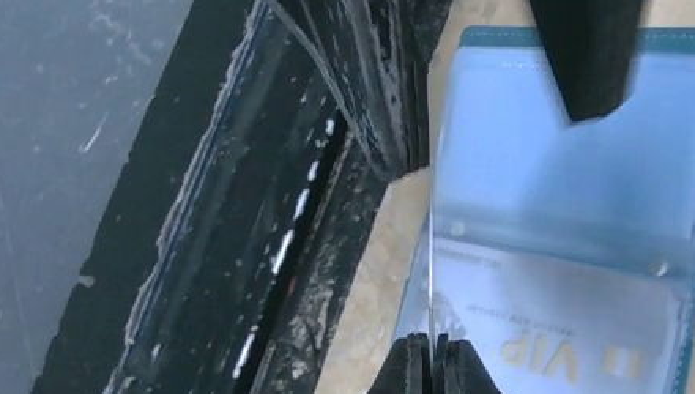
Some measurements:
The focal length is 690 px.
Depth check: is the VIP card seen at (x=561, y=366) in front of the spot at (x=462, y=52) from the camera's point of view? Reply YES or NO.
YES.
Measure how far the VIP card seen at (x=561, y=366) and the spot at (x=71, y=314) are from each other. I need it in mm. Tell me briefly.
Somewhere around 243 mm.
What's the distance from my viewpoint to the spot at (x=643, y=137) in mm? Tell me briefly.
213 mm, roughly.
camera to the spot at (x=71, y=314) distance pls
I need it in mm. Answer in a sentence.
The spot at (x=71, y=314) sits about 349 mm away.
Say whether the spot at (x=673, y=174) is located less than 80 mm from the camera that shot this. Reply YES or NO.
NO.
